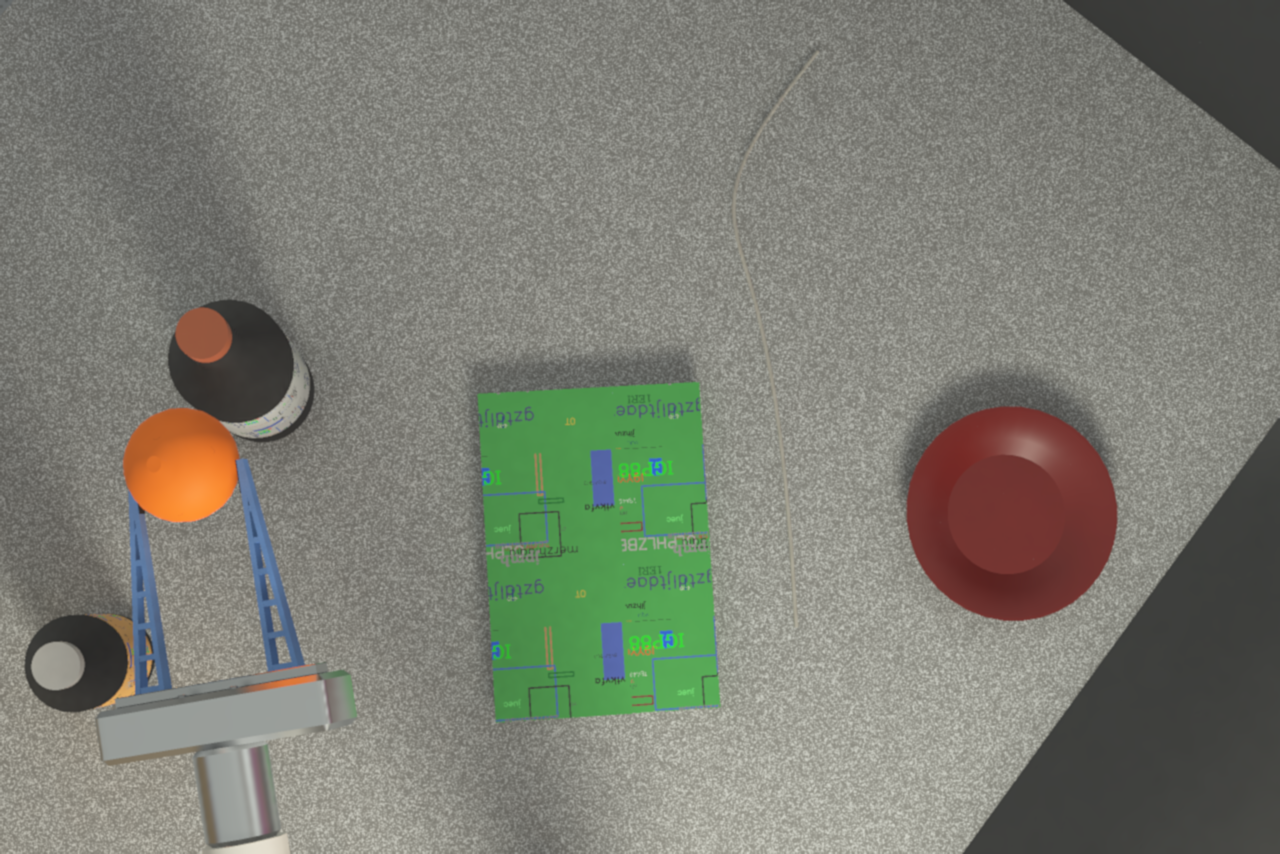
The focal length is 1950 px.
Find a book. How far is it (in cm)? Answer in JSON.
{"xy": [598, 552], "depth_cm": 141.6}
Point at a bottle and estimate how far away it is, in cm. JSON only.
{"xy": [241, 370], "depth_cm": 119.7}
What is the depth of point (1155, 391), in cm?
147.7
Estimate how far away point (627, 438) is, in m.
1.425
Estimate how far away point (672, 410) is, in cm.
142.9
